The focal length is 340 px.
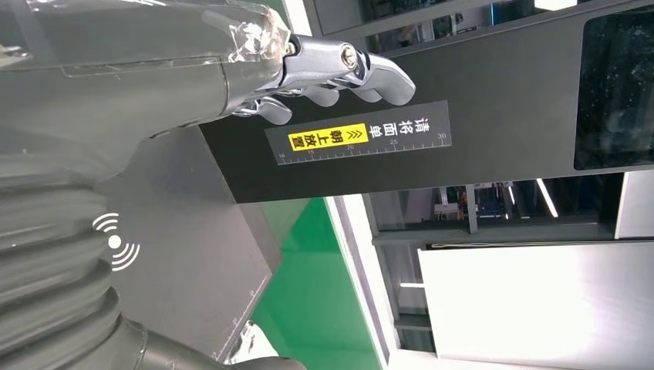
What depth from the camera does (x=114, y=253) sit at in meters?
0.30

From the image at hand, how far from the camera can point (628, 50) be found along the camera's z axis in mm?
251

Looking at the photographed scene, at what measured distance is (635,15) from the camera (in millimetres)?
241

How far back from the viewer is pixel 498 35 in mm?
271

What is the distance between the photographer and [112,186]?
30.7cm

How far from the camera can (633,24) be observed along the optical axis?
0.24 metres

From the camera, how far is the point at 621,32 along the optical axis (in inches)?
9.74
